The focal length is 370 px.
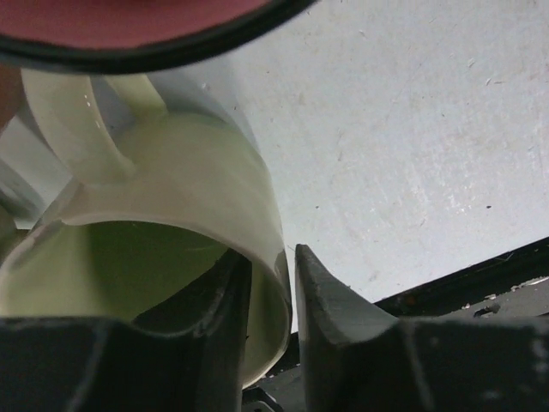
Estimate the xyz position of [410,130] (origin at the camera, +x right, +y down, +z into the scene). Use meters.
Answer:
(0.065, -0.036, 0.176)

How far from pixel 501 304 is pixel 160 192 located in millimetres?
251

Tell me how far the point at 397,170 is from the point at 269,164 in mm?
66

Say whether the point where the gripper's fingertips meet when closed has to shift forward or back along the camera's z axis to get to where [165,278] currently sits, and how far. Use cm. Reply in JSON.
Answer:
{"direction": "forward", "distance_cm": 2.4}

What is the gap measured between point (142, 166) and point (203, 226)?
0.029 meters

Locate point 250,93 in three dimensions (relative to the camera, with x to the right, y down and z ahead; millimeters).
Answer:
(-11, -49, 162)

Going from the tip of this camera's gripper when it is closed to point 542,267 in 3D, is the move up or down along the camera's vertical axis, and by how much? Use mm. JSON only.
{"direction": "down", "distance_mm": 22}

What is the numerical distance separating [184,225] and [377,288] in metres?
0.175

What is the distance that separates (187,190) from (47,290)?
0.062 meters

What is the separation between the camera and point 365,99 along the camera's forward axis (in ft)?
0.547

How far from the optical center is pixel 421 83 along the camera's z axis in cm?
16.4

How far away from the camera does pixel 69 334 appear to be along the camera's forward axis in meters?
0.033

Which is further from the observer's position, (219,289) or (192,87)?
(192,87)

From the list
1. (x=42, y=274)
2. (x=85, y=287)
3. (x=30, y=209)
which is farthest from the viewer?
(x=30, y=209)

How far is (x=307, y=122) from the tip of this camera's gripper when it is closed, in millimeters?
63

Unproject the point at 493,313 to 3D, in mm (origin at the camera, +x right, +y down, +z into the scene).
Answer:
(154, 76, 257)

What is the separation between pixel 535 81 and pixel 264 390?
10.63 inches

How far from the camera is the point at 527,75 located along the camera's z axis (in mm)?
165

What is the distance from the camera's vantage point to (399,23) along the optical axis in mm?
150

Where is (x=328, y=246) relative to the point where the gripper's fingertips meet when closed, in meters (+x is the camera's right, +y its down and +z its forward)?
(0.033, 0.005, 0.065)

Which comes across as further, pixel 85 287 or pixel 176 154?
pixel 85 287

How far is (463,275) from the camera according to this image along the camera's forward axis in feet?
0.790

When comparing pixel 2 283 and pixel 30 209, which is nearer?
pixel 2 283

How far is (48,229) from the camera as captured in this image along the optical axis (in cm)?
9.3

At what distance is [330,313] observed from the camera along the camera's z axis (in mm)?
78

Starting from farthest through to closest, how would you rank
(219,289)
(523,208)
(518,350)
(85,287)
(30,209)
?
(523,208) → (30,209) → (85,287) → (219,289) → (518,350)

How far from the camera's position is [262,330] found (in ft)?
0.429
